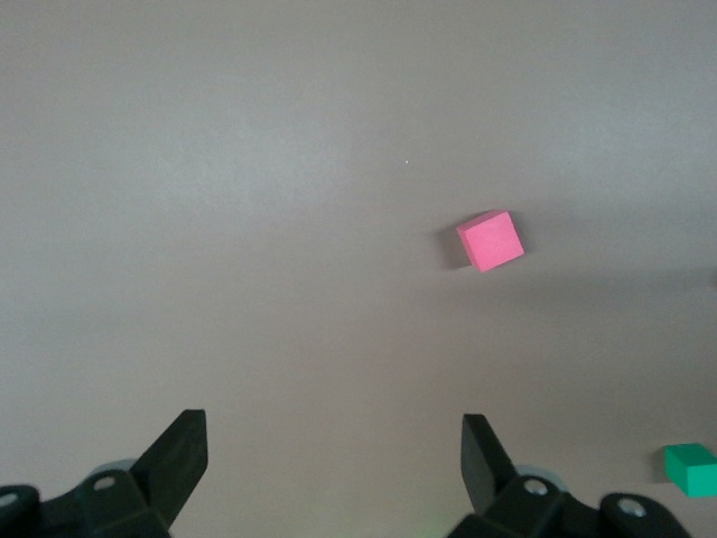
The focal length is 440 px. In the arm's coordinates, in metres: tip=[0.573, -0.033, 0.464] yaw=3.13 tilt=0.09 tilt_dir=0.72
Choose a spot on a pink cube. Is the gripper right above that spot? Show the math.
Pink cube: pixel (491, 239)
Spot straight below the gripper: (377, 268)
Offset right in the picture ≈ 0.147 m
Offset up in the picture ≈ 0.044 m
Picture right, in the arm's axes = (cos(yaw), sin(yaw)) = (cos(3.13), sin(3.13)) = (-1.000, 0.012)
Picture up, in the arm's axes = (-sin(yaw), cos(yaw)) = (-0.012, -1.000)
Move = offset right · picture right + offset up · picture up = 0.147 · (-1.000, 0.012) + 0.044 · (-0.012, -1.000) = (-0.148, -0.042) m
Goal = tip + move = (0.573, -0.033) + (-0.148, -0.042) = (0.425, -0.075) m
Length of the move = √((-0.148)² + (-0.042)²) = 0.154 m
Lined up (within 0.02 m)? 0.154 ≥ 0.02, so no
